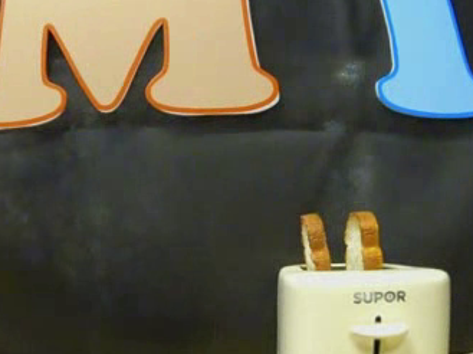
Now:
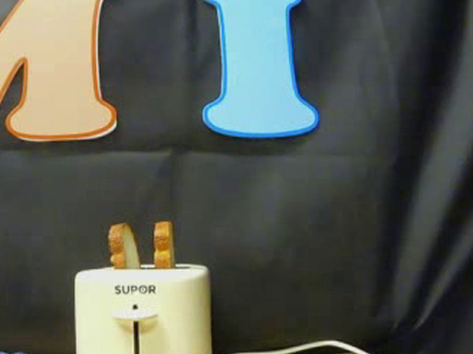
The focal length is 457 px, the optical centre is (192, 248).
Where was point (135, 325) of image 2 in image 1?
[377, 343]
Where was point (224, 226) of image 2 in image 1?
[407, 217]
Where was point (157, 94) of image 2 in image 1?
[321, 65]
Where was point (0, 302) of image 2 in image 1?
[137, 307]
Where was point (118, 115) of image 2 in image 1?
[280, 88]
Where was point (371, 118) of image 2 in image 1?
out of view
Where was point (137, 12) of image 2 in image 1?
out of view
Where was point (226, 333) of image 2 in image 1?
hidden
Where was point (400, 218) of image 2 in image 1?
out of view
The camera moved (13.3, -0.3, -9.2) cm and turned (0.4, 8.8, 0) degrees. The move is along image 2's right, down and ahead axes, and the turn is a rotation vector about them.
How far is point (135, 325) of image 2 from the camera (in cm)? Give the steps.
Match in image 1: (377, 343)
Lens distortion: too large to triangulate
Depth by eye ≈ 40.4 cm
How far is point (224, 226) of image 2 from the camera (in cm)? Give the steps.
Match in image 1: (407, 217)
Lens distortion: too large to triangulate
Depth by eye ≈ 64.6 cm
